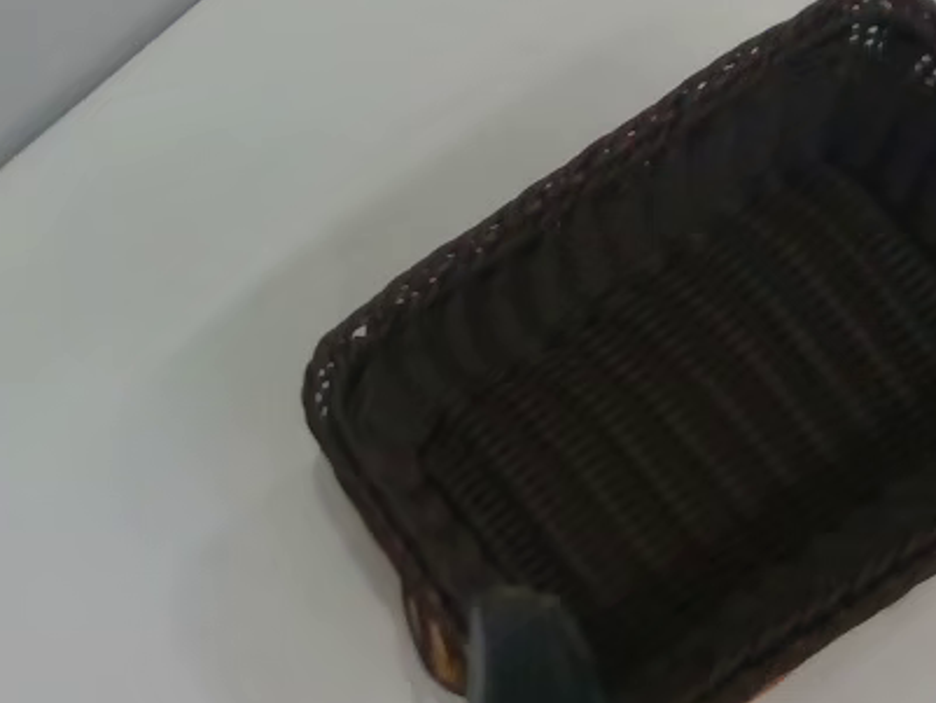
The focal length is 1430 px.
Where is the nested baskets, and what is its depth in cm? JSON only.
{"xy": [708, 440], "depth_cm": 60.5}
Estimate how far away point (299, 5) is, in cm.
77.7
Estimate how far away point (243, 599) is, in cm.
67.8
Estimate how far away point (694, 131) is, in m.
0.585
